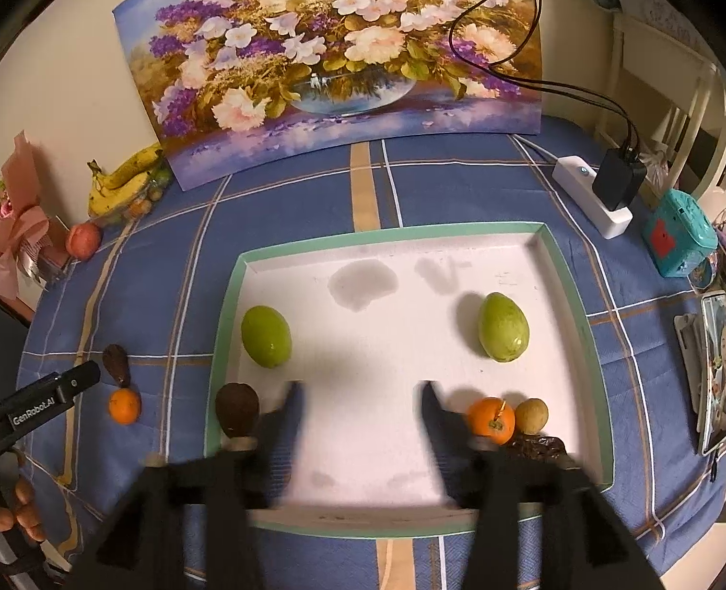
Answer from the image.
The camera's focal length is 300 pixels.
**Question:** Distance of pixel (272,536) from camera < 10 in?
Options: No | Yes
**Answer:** Yes

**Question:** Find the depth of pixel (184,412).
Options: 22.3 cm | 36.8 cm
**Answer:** 22.3 cm

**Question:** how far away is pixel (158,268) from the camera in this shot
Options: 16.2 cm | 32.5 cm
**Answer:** 32.5 cm

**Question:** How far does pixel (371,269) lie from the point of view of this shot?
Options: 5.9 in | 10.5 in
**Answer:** 10.5 in

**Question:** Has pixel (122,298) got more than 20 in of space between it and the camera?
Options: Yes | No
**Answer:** No

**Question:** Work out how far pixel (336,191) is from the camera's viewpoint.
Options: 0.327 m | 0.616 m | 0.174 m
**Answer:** 0.327 m

